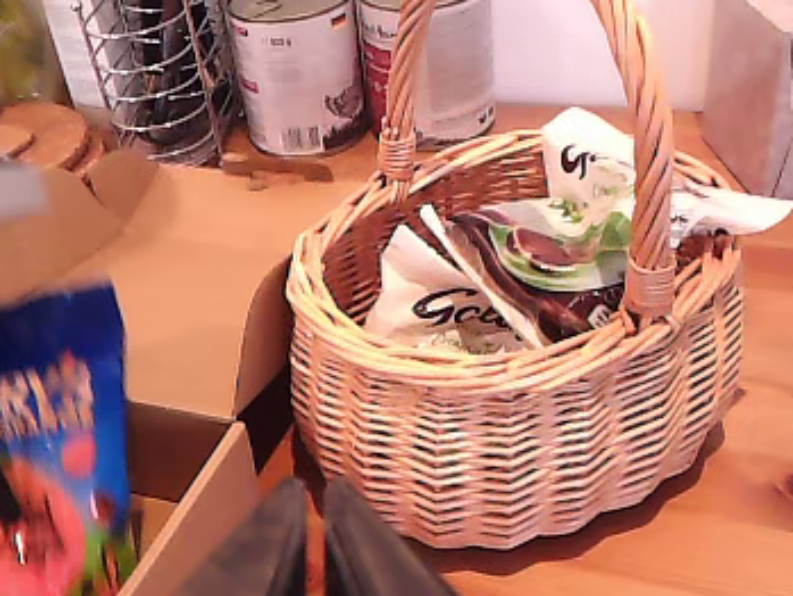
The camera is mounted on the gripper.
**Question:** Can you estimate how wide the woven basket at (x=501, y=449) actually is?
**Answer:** about 19.2 cm

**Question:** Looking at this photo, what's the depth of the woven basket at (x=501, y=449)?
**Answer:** about 42.8 cm

